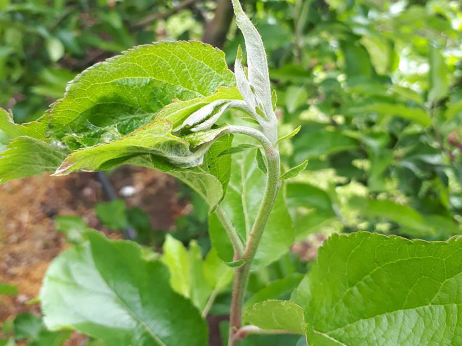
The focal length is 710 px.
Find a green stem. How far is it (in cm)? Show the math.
Location: (230, 232)
Endpoints: (217, 205), (241, 255)
Size in the image = √((241 − 217)² + (255 − 205)²) = 55 px
True size ≈ 1.9 cm
Depth = focal length × true size / size in the image = 710 × 1.9 / 55 = 24.5 cm
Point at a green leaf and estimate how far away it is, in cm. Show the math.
Location: (137, 88)
Endpoints: (51, 123), (223, 55)
Size in the image = √((223 − 51)² + (123 − 55)²) = 185 px
True size ≈ 5.8 cm
Depth = focal length × true size / size in the image = 710 × 5.8 / 185 = 22.3 cm
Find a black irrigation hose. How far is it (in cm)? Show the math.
Location: (112, 197)
Endpoints: (99, 171), (133, 239)
Size in the image = √((133 − 99)² + (239 − 171)²) = 76 px
True size ≈ 8.9 cm
Depth = focal length × true size / size in the image = 710 × 8.9 / 76 = 83.1 cm
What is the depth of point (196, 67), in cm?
22.4
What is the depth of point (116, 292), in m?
0.314
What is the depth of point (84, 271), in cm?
33.0
